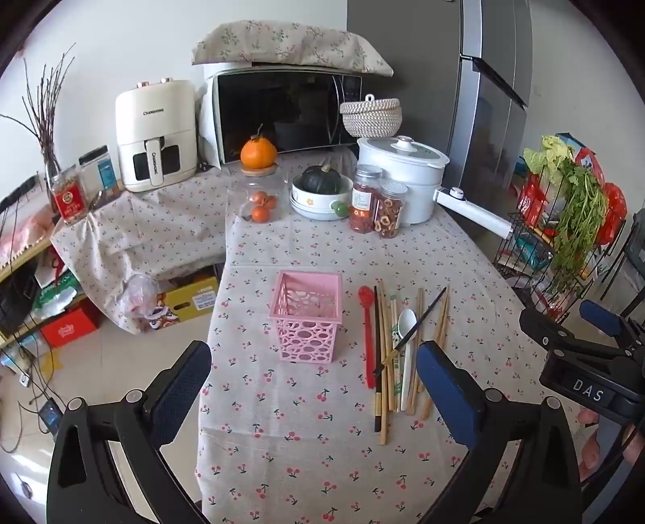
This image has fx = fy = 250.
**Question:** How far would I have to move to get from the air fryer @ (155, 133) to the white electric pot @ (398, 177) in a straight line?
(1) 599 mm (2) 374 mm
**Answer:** (1)

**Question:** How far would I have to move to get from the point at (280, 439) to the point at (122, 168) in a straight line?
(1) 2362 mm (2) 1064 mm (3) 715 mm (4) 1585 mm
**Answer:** (3)

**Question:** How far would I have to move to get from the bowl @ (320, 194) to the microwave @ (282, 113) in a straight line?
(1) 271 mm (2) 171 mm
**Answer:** (1)

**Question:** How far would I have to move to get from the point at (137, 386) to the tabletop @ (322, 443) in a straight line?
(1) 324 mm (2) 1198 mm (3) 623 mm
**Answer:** (3)

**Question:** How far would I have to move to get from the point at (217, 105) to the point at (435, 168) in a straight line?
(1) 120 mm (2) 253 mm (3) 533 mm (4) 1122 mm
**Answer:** (3)

